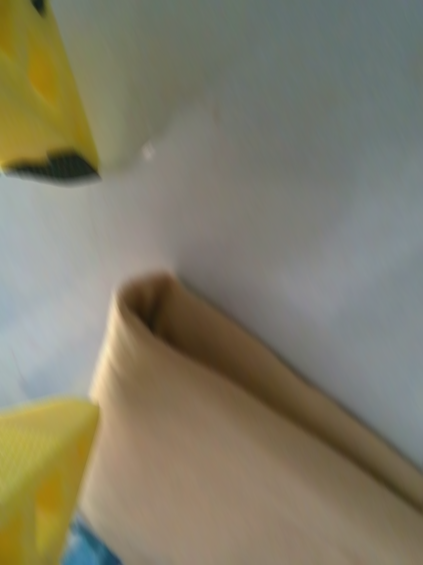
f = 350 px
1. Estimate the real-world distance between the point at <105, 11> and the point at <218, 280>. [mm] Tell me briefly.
~64mm
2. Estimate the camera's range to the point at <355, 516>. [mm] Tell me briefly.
Somewhere near 96mm.
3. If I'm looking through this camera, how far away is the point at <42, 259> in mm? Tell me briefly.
Roughly 139mm from the viewpoint.
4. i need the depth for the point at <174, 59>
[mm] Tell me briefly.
About 69mm from the camera.
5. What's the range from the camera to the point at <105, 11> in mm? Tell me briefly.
About 71mm from the camera.
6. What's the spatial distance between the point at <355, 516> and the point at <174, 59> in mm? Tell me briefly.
Estimated: 123mm.
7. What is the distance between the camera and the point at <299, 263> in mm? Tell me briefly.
Maybe 76mm.
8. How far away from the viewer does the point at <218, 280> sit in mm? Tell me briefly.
About 92mm.
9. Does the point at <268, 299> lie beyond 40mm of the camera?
yep
